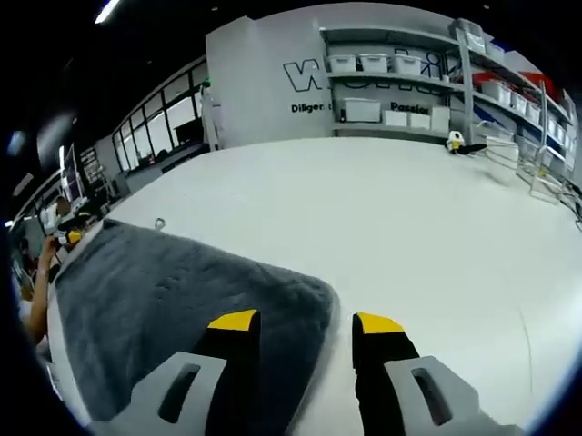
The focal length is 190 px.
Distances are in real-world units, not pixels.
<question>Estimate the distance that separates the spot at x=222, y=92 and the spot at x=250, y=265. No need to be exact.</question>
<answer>That's roughly 296cm.</answer>
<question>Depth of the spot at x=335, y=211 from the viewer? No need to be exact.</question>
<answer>It's 28cm away.</answer>
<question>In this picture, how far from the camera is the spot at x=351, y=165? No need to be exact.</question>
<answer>45cm.</answer>
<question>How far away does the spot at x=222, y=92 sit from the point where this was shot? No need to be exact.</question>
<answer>Looks like 210cm.</answer>
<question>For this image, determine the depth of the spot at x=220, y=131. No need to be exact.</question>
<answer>The spot at x=220, y=131 sits about 238cm away.</answer>
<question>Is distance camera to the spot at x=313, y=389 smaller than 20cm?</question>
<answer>yes</answer>
